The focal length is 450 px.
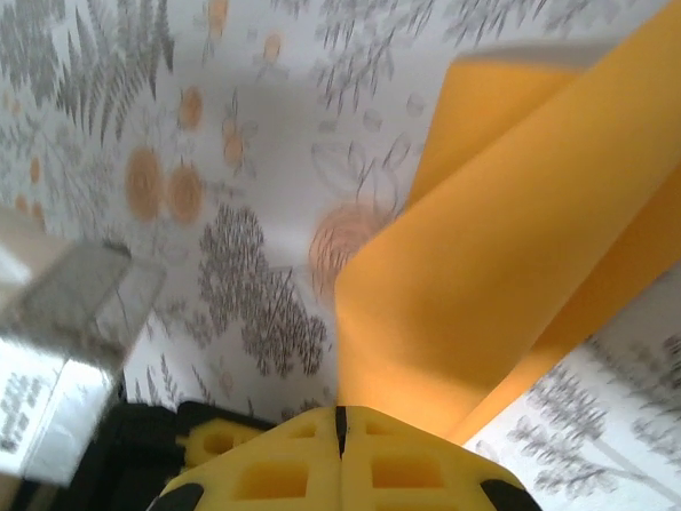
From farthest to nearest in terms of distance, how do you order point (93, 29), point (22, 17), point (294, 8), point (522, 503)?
point (22, 17)
point (93, 29)
point (294, 8)
point (522, 503)

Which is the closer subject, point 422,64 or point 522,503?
point 522,503

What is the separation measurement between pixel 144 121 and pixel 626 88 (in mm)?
220

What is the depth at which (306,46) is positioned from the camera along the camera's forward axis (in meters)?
0.159

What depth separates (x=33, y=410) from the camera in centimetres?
9.3

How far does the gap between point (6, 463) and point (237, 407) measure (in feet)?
0.344

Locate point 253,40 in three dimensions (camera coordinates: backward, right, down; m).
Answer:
(-0.176, -0.034, -0.085)

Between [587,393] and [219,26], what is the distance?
0.191 meters

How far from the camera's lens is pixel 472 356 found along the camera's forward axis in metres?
0.112

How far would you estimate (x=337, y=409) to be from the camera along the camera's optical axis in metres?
0.087

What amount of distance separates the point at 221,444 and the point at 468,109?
128 millimetres

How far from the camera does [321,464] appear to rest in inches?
2.64

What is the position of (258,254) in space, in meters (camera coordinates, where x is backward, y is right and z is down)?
(-0.182, -0.034, 0.000)

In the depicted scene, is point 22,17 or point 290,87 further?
point 22,17

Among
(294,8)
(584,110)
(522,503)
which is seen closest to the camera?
(522,503)

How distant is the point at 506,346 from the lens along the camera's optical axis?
0.108 meters

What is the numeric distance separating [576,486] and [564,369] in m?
0.029

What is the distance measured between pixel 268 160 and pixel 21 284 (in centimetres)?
10.3

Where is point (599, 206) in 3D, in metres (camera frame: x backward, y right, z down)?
(-0.093, 0.054, -0.010)

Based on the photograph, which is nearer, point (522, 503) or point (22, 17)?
point (522, 503)

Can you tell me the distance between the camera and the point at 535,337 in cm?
10.5

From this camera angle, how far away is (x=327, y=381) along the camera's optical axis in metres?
0.161

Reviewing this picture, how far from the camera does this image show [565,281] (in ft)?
0.324
